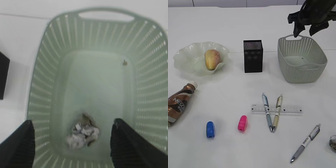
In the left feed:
Depth reading at the crumpled paper ball at (82, 135)? Tell me briefly. -> 282 mm or so.
Does the crumpled paper ball at (82, 135) fit in 90 mm of space side to side? Yes or no? -> Yes.
